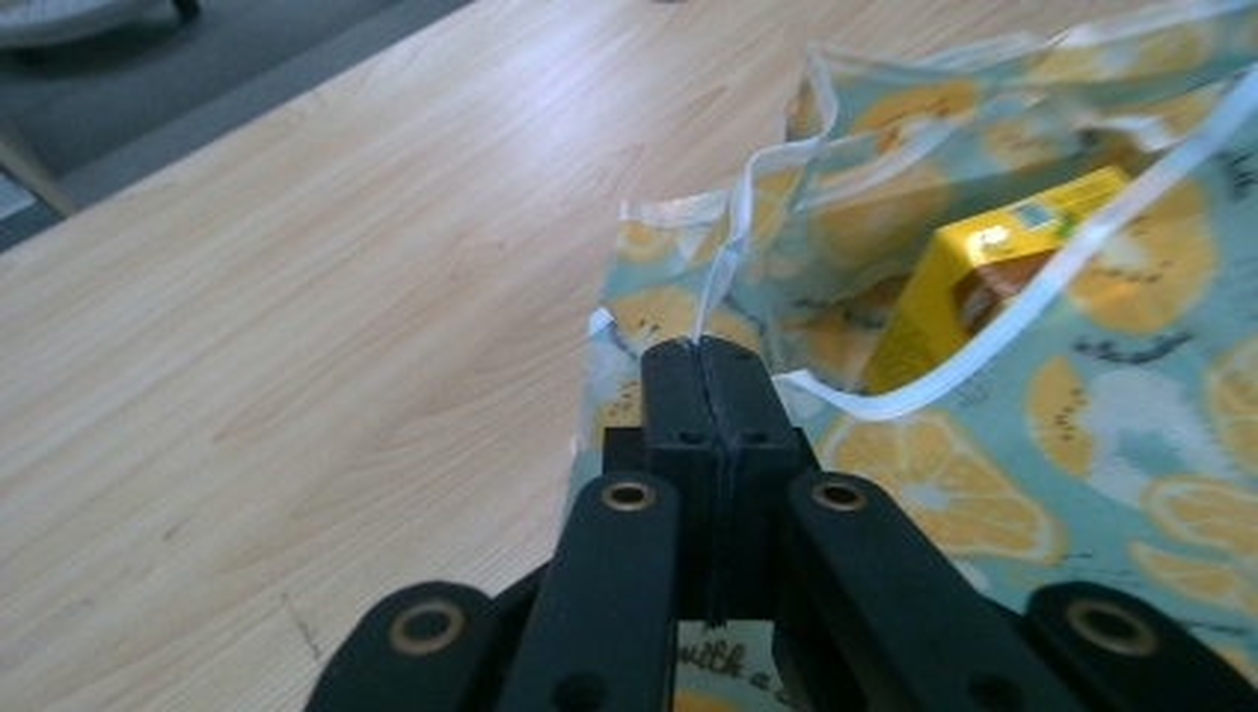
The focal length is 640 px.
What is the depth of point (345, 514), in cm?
25.7
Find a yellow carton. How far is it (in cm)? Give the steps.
Position in the image: (983, 256)
Edges: (944, 229), (1013, 298)
Size in pixels = sqrt((1013 - 944)^2 + (298 - 229)^2) = 98 px
True size: about 2.7 cm
Depth = focal length * true size / size in pixels = 640 * 2.7 / 98 = 17.6 cm
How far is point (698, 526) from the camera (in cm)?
8.3
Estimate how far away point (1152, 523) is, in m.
0.138
